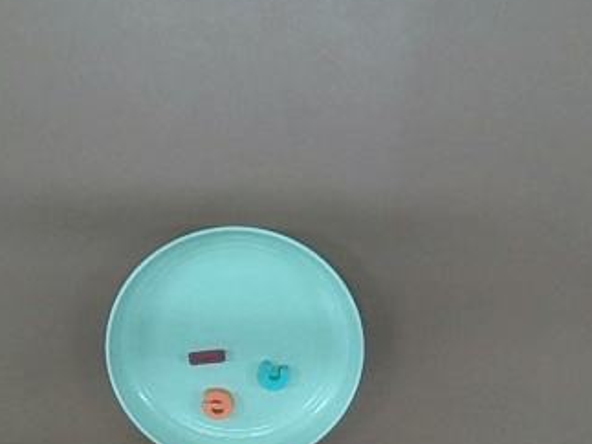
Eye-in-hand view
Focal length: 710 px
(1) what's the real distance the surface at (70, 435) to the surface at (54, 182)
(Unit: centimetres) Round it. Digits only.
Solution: 21
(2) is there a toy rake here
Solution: No
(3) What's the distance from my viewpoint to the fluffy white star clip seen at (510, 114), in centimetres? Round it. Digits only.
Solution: No fluffy white star clip in view
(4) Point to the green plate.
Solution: (204, 285)
